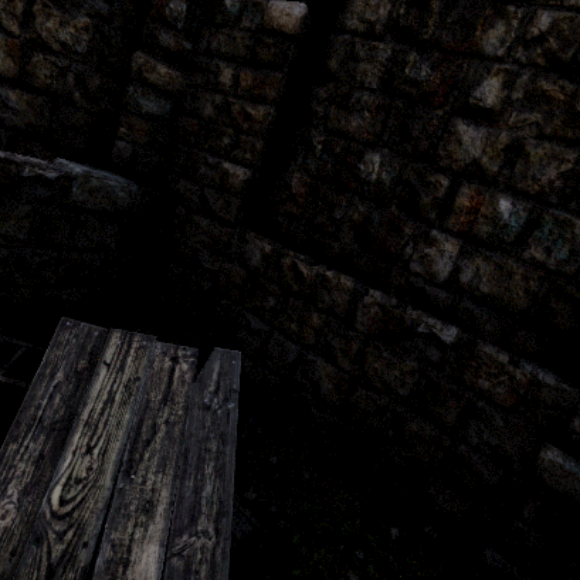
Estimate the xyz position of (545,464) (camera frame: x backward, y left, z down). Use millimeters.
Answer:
(-3414, -1836, 1261)

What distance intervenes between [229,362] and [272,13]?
3459 millimetres

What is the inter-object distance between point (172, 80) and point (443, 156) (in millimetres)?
3101

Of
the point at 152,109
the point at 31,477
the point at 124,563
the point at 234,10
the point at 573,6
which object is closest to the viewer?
the point at 124,563

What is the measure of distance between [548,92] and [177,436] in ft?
12.6

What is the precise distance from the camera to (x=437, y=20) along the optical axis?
405 cm

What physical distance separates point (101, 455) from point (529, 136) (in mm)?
3985

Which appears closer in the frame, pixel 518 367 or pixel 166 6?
pixel 518 367

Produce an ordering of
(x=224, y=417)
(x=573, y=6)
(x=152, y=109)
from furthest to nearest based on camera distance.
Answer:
(x=152, y=109)
(x=573, y=6)
(x=224, y=417)

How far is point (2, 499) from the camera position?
8.35ft

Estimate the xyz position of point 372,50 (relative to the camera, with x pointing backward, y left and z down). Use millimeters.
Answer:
(-4341, -774, -2300)

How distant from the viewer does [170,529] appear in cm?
267

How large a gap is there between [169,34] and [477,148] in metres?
3.47

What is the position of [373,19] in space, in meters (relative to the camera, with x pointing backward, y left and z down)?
(-4.32, -0.79, -2.59)

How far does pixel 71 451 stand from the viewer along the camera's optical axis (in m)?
2.81

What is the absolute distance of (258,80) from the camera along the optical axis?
183 inches

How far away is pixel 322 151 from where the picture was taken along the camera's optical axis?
15.2 ft

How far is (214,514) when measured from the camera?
2.80 metres

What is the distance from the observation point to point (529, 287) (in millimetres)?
3789

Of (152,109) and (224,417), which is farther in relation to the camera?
(152,109)

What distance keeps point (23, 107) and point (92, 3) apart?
1356 mm

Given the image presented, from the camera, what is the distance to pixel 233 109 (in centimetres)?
482
